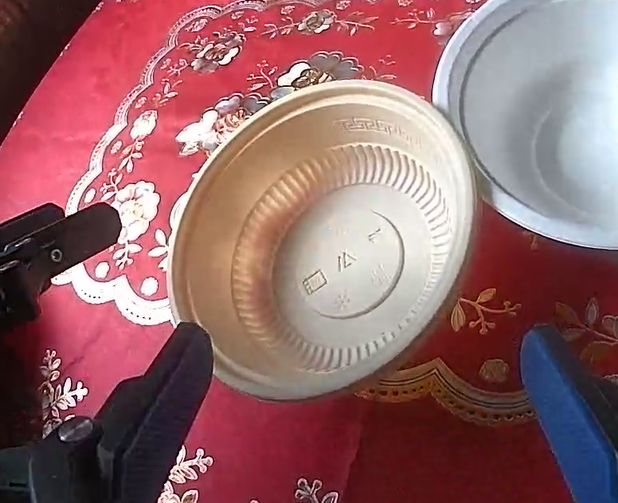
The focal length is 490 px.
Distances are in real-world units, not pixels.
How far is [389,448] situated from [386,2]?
290mm

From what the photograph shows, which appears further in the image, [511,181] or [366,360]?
[511,181]

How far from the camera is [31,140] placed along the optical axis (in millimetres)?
452

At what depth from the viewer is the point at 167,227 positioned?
0.996 ft

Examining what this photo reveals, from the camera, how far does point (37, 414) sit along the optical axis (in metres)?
0.287

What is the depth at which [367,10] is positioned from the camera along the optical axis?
1.056 ft

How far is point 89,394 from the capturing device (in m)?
0.275

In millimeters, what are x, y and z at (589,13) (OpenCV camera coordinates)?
(141, -118, 197)

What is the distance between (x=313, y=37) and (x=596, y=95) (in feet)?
0.662

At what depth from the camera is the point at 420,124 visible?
0.627 ft

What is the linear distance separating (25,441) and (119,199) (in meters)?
0.189

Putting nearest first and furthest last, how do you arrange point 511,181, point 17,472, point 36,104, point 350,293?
point 17,472 → point 511,181 → point 350,293 → point 36,104

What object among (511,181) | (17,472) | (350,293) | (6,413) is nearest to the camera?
(17,472)

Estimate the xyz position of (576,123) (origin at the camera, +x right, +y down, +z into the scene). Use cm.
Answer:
(13.6, -6.3, 21.8)

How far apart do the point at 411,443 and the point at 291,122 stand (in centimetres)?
16.0

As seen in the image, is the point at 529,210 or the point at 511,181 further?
the point at 511,181

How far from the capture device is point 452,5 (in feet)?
0.955

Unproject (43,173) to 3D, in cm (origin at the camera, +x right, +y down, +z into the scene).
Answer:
(-25.0, -6.5, 40.7)

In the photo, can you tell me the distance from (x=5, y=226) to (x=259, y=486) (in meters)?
0.171

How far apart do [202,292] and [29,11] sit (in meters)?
0.719

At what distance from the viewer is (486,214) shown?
221mm

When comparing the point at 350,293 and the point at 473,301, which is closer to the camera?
the point at 473,301

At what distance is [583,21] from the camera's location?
200 millimetres
